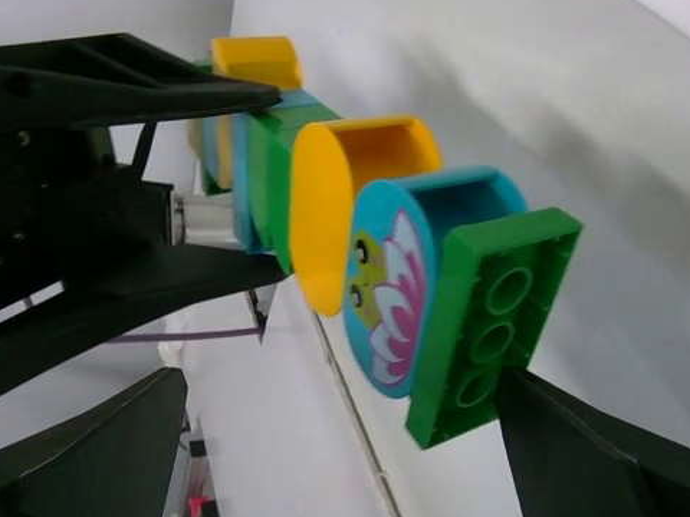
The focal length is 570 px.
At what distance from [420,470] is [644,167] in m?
0.211

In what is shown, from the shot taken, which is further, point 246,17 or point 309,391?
point 246,17

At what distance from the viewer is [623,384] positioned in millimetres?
199

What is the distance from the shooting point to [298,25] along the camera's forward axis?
499 mm

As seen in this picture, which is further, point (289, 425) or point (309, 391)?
point (289, 425)

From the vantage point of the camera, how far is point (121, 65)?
0.207m

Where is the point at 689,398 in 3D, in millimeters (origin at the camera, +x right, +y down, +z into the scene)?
(111, 45, 177)

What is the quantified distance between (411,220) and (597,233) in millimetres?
116

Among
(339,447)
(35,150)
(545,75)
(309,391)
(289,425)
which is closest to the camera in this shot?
(35,150)

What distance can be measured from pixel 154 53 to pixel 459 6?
15.3 cm

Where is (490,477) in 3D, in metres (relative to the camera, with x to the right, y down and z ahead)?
(0.070, 0.106, 0.265)

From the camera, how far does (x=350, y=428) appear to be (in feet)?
1.321

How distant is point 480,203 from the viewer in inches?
5.21

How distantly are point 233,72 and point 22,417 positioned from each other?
1196 mm

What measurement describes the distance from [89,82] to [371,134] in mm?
94

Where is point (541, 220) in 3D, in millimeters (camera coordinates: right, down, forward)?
(41, -8, 117)

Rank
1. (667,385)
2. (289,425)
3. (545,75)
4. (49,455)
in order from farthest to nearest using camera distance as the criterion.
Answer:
(289,425)
(545,75)
(667,385)
(49,455)

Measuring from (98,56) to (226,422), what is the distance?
0.632m

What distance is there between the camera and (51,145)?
0.227 m

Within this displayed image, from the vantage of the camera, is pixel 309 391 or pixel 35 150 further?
pixel 309 391

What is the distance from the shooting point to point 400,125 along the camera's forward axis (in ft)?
0.533

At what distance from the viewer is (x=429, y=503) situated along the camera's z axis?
1.032 feet

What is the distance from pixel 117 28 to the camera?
76.9cm
